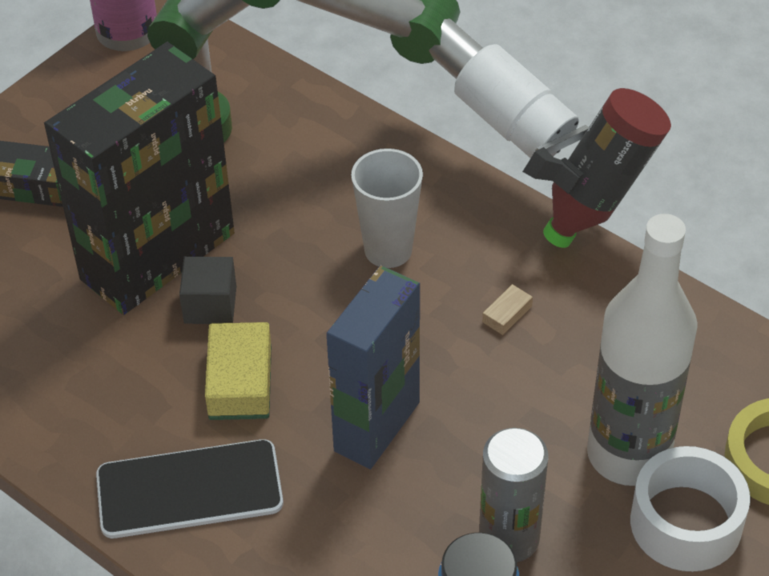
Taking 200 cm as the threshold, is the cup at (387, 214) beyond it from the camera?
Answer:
No
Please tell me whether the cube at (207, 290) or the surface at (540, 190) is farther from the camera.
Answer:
surface at (540, 190)
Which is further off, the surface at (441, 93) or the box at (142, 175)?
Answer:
surface at (441, 93)
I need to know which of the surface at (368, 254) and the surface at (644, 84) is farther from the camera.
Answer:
surface at (644, 84)
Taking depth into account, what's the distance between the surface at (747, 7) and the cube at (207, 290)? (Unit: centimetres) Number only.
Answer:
193
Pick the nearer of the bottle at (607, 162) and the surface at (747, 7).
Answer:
bottle at (607, 162)
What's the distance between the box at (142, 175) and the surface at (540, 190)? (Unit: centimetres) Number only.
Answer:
150
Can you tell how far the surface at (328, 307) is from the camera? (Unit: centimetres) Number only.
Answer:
169
